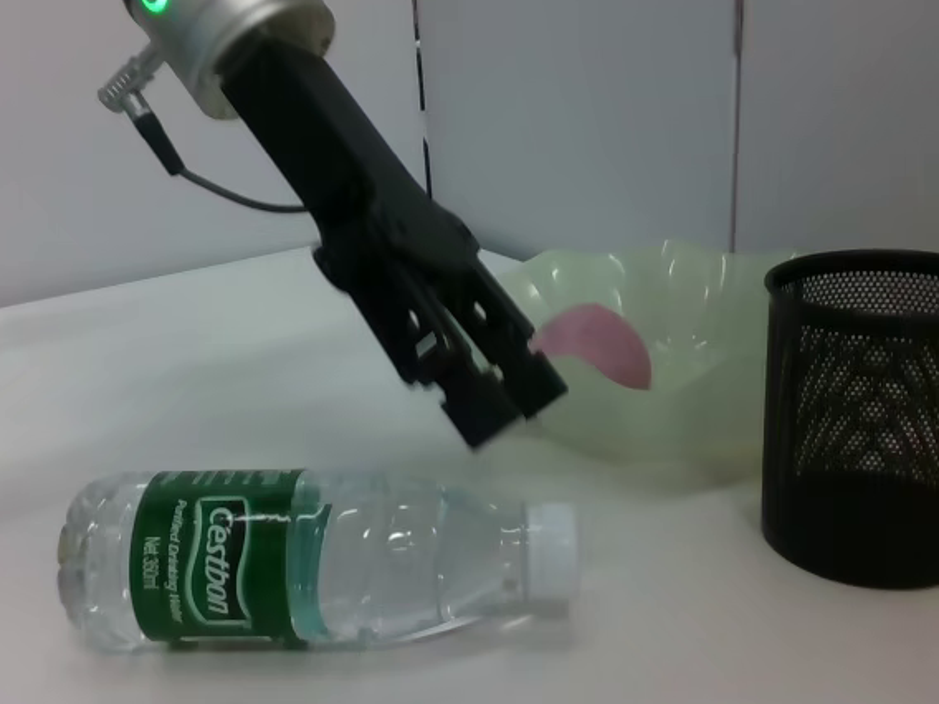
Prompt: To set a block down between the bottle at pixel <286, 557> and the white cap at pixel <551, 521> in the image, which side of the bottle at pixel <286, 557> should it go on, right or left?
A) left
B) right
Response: B

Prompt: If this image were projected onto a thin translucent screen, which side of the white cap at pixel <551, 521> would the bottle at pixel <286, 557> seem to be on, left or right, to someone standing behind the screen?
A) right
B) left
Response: A

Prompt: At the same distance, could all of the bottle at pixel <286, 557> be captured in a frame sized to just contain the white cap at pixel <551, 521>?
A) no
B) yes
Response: A

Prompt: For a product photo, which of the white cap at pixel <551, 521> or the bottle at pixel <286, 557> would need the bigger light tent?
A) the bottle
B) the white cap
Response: A

